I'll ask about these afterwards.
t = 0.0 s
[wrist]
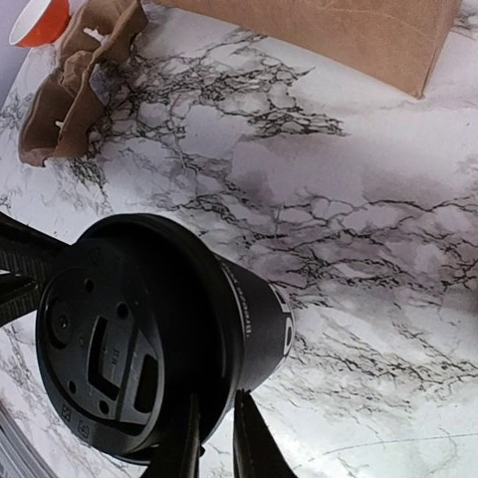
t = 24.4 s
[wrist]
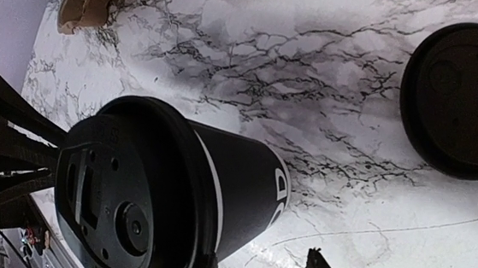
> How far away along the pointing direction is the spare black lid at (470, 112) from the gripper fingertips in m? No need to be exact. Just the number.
0.05
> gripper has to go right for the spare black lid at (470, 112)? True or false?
true
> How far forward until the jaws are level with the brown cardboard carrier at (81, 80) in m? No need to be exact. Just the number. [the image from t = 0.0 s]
0.27
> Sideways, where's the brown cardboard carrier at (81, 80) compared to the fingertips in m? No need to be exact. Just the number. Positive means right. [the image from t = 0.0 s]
-0.13
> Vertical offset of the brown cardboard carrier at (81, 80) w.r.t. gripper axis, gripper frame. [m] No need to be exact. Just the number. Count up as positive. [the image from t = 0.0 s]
+0.09
